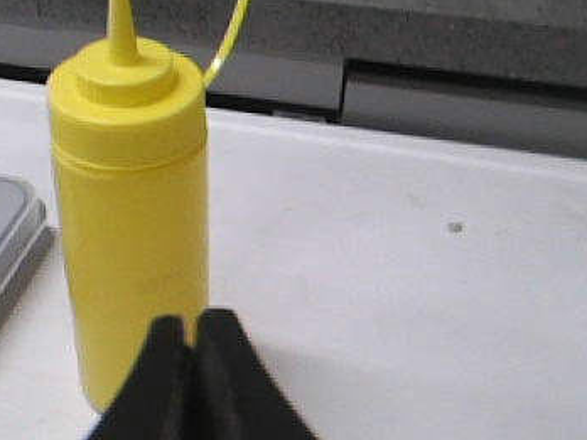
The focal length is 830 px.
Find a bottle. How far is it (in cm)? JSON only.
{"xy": [127, 95], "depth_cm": 30.3}
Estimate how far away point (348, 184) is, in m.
0.531
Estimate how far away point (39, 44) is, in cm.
62.8
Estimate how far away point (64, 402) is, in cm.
39.5
